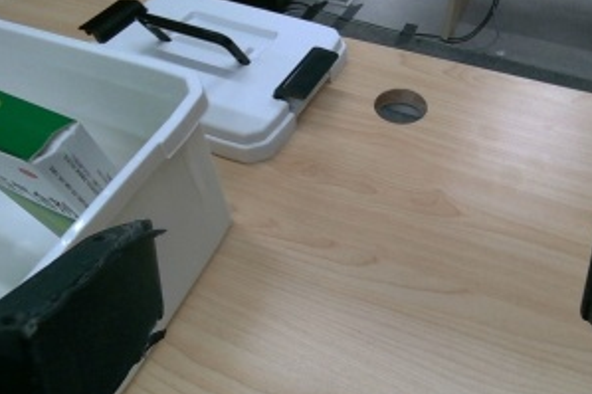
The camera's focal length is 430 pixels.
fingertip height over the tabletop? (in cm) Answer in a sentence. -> I'd estimate 17.7 cm.
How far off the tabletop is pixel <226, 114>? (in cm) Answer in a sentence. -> It's 2.9 cm up.
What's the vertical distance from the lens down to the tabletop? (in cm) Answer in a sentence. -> It's 27.3 cm up.
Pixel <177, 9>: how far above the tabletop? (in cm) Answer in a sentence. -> Its height is 2.6 cm.
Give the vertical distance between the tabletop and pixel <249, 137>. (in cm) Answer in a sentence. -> Its height is 2.3 cm.
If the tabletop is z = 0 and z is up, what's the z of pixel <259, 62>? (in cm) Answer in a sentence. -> Its height is 2.9 cm.
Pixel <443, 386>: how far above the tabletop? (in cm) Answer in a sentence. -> It's 0.0 cm up.
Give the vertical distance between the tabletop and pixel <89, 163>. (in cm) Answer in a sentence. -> Its height is 12.6 cm.
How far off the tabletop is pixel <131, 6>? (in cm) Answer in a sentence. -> It's 6.0 cm up.
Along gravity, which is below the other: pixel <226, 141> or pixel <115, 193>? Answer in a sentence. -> It's pixel <226, 141>.
